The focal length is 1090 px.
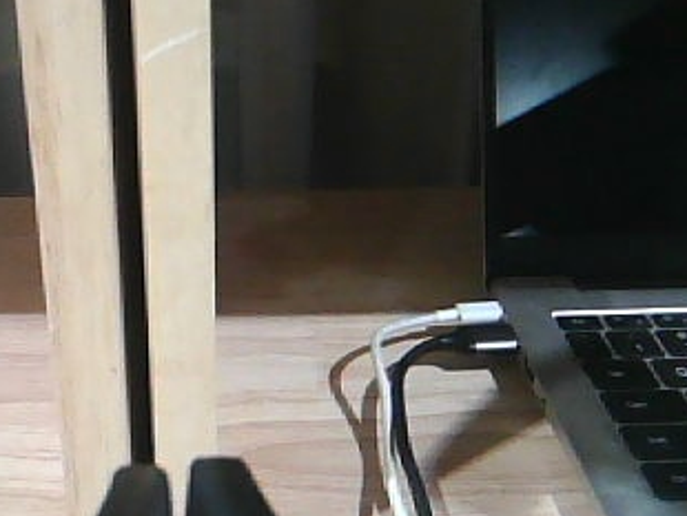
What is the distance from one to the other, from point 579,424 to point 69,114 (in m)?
0.227

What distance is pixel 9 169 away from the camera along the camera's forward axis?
0.676 metres

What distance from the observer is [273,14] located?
626 millimetres

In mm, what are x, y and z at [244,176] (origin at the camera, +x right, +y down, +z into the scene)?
(-60, -50, 671)

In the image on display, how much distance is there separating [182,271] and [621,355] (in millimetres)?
219

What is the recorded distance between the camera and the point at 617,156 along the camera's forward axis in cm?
48.6

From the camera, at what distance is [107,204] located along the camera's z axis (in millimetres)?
256

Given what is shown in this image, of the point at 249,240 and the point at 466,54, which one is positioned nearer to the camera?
the point at 249,240

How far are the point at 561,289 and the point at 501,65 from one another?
0.097 metres

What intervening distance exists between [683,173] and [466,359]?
125 mm

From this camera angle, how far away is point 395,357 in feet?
1.468

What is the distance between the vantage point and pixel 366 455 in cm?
39.3

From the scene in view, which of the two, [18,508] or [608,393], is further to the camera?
[608,393]

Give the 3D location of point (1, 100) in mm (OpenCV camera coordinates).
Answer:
(-211, -98, 658)

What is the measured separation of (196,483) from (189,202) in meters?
0.159

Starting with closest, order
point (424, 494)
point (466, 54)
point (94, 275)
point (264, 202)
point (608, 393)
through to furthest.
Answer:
point (94, 275)
point (424, 494)
point (608, 393)
point (264, 202)
point (466, 54)

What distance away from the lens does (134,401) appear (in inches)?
11.41

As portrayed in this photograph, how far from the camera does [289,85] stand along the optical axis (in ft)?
2.126

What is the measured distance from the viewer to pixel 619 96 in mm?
484

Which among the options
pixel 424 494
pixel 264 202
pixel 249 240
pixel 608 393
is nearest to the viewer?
pixel 424 494

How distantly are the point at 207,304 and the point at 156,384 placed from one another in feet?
0.088

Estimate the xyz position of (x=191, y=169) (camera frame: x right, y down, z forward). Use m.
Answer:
(-0.036, -0.021, 0.259)

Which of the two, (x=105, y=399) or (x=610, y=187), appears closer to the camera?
(x=105, y=399)
